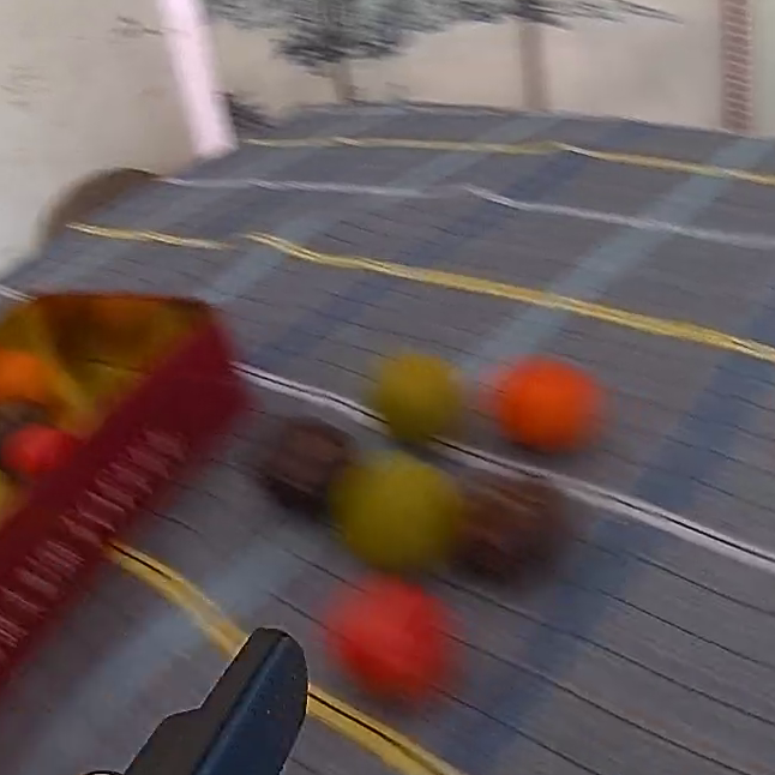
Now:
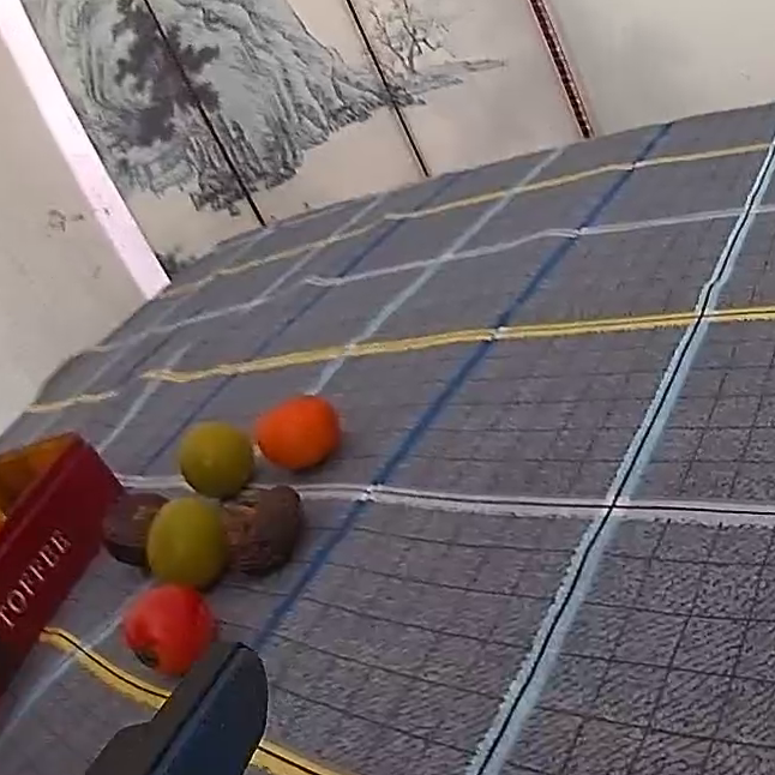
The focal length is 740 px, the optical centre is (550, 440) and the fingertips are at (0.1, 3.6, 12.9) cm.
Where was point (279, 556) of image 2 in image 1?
[514, 560]
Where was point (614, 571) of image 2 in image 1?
out of view
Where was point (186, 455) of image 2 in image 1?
[380, 386]
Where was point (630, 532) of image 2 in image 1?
out of view
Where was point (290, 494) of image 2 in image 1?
[550, 488]
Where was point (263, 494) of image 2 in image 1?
[508, 476]
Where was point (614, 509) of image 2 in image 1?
out of view
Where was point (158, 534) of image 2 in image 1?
[372, 499]
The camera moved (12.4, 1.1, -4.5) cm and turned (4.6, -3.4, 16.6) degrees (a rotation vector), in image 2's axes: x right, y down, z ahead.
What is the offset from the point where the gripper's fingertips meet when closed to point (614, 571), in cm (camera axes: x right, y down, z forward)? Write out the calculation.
In image 1: out of view, so can't triangulate
Estimated depth ≈ 20.6 cm
Right of the camera = (x - centre x) × depth / focal length = (614 - 550) × 20.6 / 740 = 1.8 cm
Down from the camera = (y - centre y) × depth / focal length = (571 - 440) × 20.6 / 740 = 3.6 cm
From the fingertips = (right, down, depth) - fingertips = (1.8, 3.6, 20.6) - (0.1, 3.6, 12.9) = (1.7, 0.0, 7.7) cm
Would closing now pinch that exact spot? no
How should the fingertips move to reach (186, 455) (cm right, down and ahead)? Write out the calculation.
In image 1: (380, 386)
Lens distortion: too large to triangulate
Estimated depth ≈ 31.2 cm
Right of the camera ≈ -16.8 cm
Down from the camera ≈ 0.7 cm
From the fingertips = (right, down, depth) - fingertips = (-16.8, 0.7, 31.2) - (0.1, 3.6, 12.9) = (-16.9, -2.9, 18.3) cm
Would closing now pinch that exact spot? no
